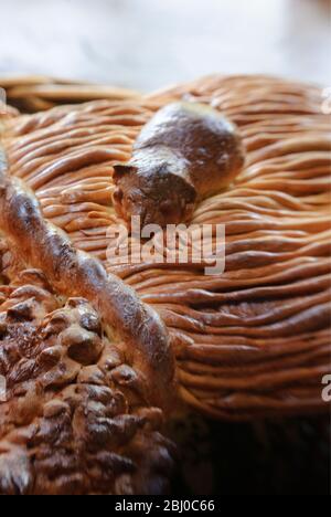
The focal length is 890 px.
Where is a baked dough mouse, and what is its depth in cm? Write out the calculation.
Location: (178, 164)
Edge pixels: (120, 215), (227, 119)
Size in pixels = √((227 - 120)² + (215 - 119)²) = 144 px
Physical size ≈ 5.0 cm
Depth = focal length × physical size / size in pixels = 890 × 5.0 / 144 = 30.9 cm
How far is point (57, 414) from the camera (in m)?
0.257
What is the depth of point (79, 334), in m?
0.267
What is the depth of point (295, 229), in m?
0.298
